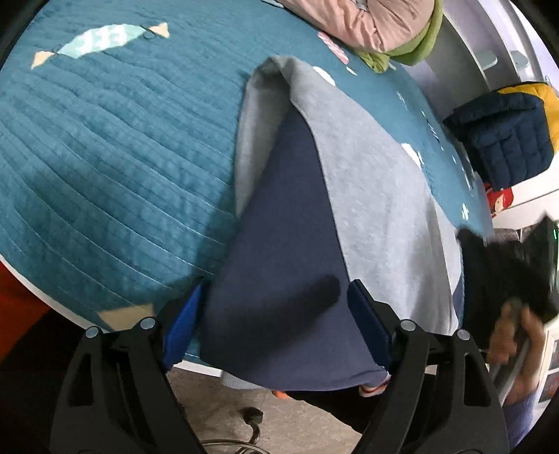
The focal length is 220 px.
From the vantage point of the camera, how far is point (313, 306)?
115 millimetres

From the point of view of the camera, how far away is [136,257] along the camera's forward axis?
104 mm

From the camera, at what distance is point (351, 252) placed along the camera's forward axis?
5.25 inches

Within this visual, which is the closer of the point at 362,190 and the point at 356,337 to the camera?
the point at 356,337

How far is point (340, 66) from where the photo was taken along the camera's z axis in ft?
0.96

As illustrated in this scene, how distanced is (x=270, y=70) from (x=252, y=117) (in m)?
0.06

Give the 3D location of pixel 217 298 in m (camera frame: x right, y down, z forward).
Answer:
(-0.033, 0.039, 0.106)

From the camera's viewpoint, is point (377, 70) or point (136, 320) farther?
point (377, 70)

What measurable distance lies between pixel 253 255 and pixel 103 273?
92 mm

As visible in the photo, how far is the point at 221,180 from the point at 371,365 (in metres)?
0.17

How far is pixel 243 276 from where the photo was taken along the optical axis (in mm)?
112

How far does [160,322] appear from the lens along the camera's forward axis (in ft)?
0.24

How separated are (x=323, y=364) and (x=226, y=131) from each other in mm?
175

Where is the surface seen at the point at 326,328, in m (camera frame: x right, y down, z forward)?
(0.028, 0.061, 0.114)

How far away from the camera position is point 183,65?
13.9 centimetres

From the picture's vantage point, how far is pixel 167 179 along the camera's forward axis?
12.2cm

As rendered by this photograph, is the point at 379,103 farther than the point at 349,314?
Yes

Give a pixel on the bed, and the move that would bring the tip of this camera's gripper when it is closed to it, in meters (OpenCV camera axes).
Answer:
[115,164], offset (-0.104, -0.074, -0.027)
